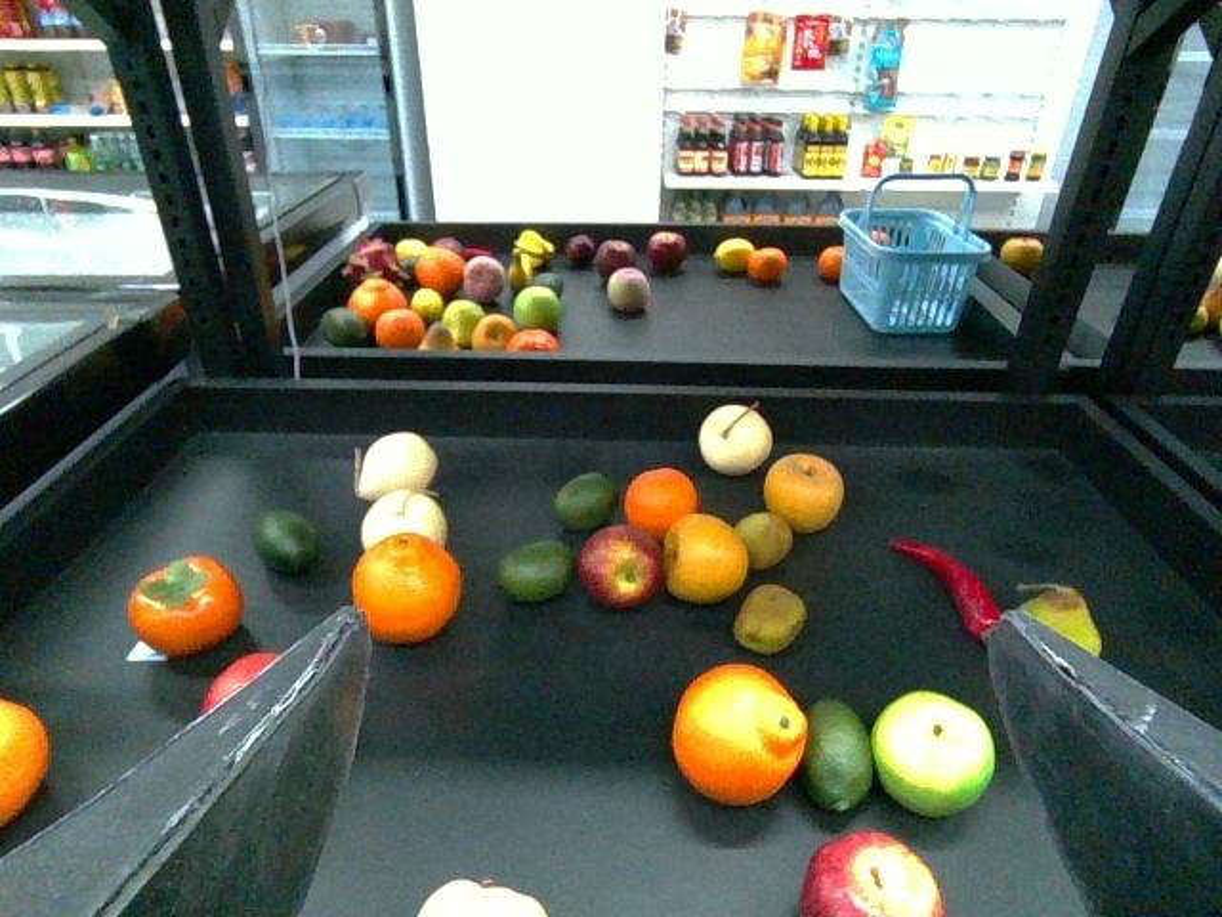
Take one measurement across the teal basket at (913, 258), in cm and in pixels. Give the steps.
Physical size: about 25.1 cm
Opposite edges: (844, 254), (990, 254)
Apparent size = 990 - 844 = 146 px
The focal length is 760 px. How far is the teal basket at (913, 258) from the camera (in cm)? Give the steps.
Depth = focal length * physical size / apparent size = 760 * 25.1 / 146 = 130.7 cm
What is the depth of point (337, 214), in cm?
160.8
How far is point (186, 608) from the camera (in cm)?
63.0
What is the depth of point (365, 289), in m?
1.291
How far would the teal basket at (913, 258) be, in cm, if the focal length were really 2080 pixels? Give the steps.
Depth = focal length * physical size / apparent size = 2080 * 25.1 / 146 = 357.6 cm
